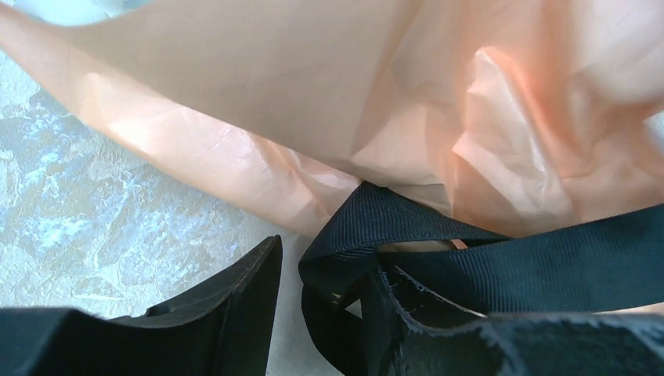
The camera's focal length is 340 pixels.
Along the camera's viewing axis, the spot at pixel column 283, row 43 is 8.9 centimeters out.
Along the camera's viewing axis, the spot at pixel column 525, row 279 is 10.5 centimeters out.
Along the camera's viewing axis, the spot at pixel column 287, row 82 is 9.3 centimeters out.
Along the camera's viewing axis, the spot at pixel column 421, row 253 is 10.9 centimeters out.
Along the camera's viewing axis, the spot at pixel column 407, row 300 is 8.1 centimeters out.
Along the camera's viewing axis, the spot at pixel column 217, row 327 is 6.5 centimeters out.
